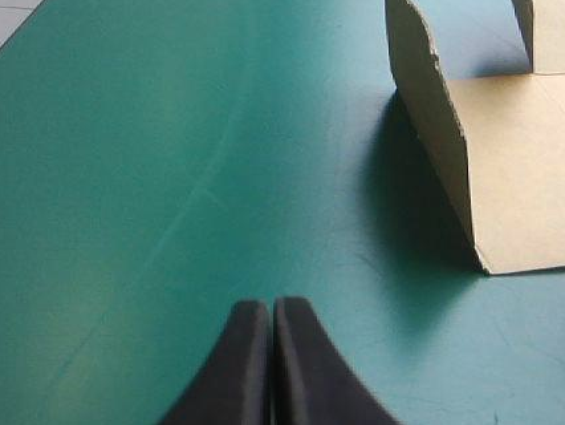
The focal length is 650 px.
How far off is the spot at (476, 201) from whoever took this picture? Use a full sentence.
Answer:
The spot at (476, 201) appears at a camera distance of 38.9 centimeters.
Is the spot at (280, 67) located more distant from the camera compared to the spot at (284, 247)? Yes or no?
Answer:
yes
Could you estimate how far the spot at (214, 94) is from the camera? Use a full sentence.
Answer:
As far as I can tell, the spot at (214, 94) is 45.9 centimeters from the camera.
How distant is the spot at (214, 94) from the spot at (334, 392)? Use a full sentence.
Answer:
The spot at (334, 392) and the spot at (214, 94) sit about 39.2 centimeters from each other.
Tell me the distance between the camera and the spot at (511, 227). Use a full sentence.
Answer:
As far as I can tell, the spot at (511, 227) is 37.3 centimeters from the camera.
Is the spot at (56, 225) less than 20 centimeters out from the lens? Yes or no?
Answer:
no
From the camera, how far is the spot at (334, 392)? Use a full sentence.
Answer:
In this image, the depth of the spot at (334, 392) is roughly 8.6 centimeters.
